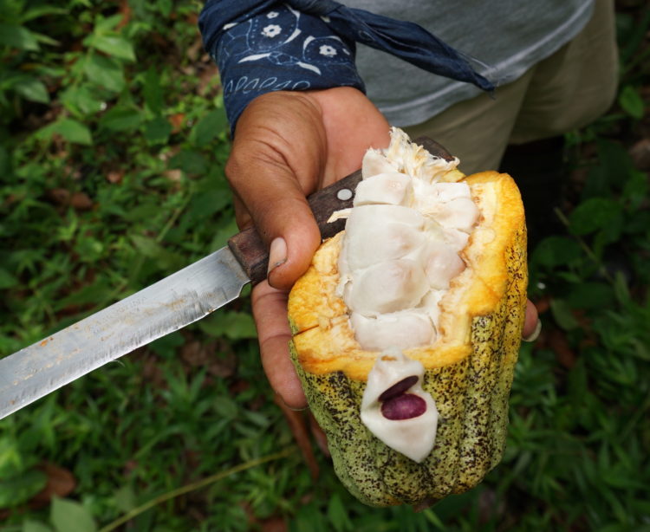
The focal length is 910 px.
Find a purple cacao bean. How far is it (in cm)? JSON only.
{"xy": [403, 407], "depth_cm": 37.2}
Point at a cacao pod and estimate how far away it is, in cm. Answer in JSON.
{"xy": [447, 351], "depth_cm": 37.9}
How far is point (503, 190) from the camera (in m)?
0.43
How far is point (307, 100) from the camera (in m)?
0.50
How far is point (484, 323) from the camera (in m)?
0.39
